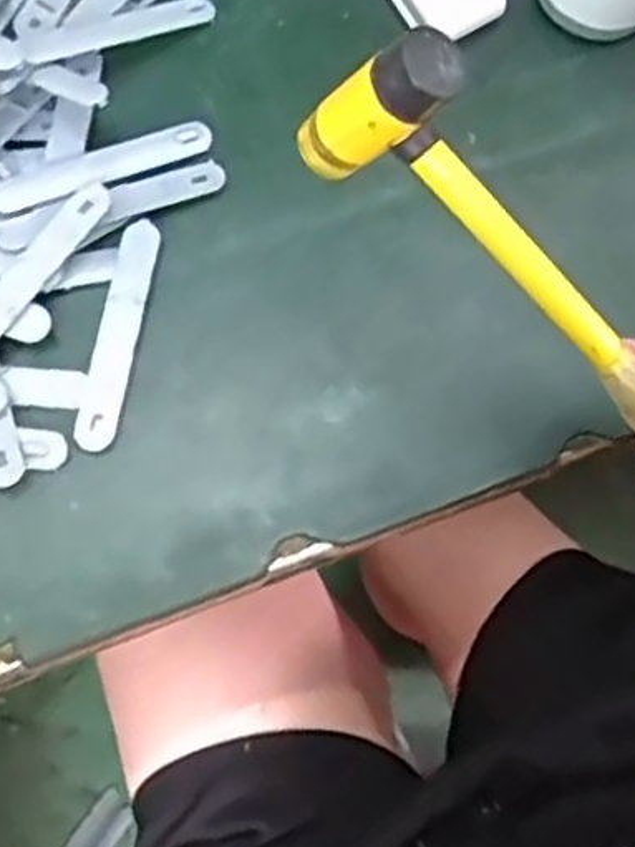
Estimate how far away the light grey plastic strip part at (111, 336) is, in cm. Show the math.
Endpoints: (146, 219), (89, 453)
Actual size ≈ 9.5 cm
Apparent size = √((146 - 89)² + (453 - 219)²) = 241 px
Focal length ≈ 1020 px
Depth = focal length × actual size / apparent size = 1020 × 9.5 / 241 = 40.2 cm
